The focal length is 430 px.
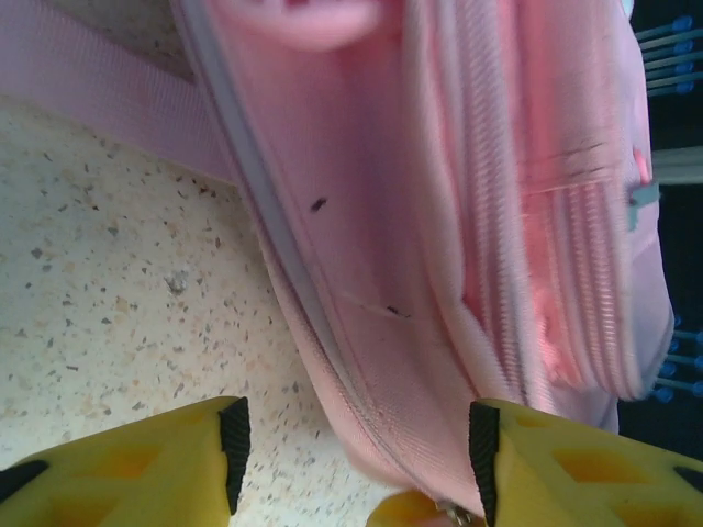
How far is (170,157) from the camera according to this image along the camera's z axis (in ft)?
0.448

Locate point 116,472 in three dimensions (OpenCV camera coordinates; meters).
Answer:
(-0.038, 0.034, 0.069)

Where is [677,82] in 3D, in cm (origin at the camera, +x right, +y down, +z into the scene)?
(42.9, -23.7, 55.7)

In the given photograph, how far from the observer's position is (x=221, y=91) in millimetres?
115

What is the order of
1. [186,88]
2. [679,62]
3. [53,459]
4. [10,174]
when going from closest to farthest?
[53,459] < [10,174] < [186,88] < [679,62]

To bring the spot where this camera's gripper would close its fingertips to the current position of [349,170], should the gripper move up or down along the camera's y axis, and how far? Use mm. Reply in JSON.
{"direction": "up", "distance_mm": 62}

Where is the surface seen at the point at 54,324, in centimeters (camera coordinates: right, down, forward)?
(-8.1, 1.7, 11.5)

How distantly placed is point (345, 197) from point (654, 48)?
59.0 centimetres

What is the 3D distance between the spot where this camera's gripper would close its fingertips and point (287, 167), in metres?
0.071

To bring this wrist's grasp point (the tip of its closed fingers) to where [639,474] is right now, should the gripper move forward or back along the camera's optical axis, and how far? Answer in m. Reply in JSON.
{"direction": "back", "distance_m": 0.033}

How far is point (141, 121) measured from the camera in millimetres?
129

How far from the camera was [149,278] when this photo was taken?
134mm

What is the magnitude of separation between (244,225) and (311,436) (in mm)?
102

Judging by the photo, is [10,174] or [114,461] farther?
[10,174]

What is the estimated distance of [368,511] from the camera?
0.232 meters

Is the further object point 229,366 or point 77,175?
point 229,366

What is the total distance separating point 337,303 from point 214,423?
0.064m

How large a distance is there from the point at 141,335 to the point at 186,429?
70 mm

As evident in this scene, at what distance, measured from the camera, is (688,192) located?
679mm

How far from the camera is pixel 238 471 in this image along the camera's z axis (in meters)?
0.088

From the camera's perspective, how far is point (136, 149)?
0.129m

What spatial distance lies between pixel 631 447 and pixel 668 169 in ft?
2.625

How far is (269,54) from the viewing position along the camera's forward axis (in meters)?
0.119

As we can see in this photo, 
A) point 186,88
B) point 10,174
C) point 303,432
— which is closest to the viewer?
point 10,174

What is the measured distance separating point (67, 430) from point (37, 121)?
0.278 ft

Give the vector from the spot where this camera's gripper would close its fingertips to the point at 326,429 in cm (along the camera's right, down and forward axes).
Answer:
(-1.3, 4.5, 10.9)

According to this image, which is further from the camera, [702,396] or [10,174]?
[702,396]
